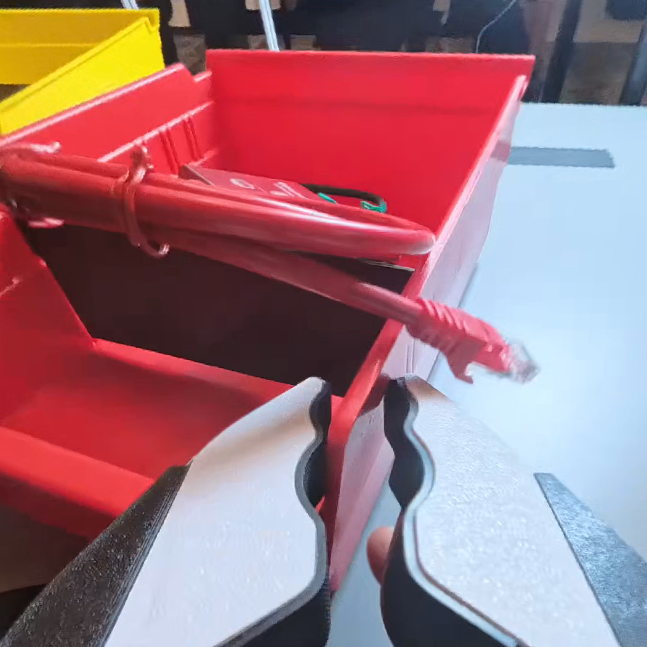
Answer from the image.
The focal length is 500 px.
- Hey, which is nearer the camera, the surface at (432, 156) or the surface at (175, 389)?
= surface at (175, 389)
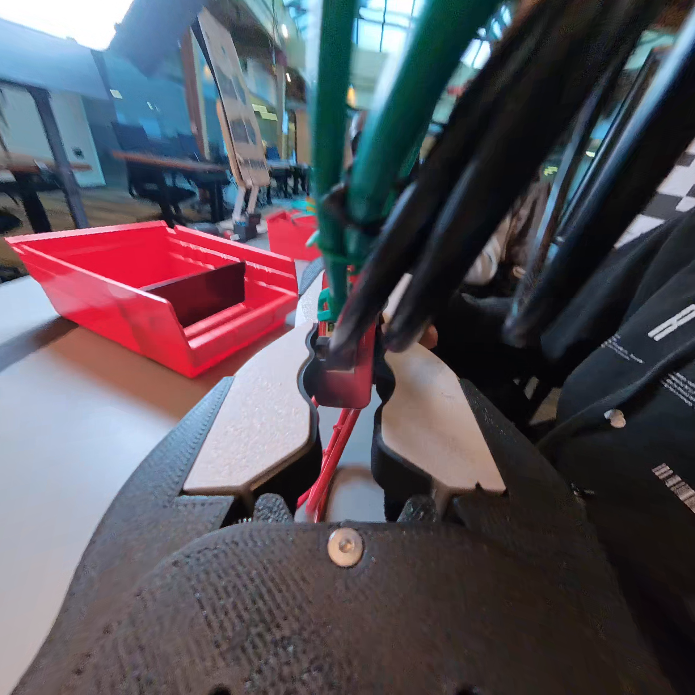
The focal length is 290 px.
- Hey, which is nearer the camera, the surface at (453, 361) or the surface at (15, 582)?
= surface at (15, 582)
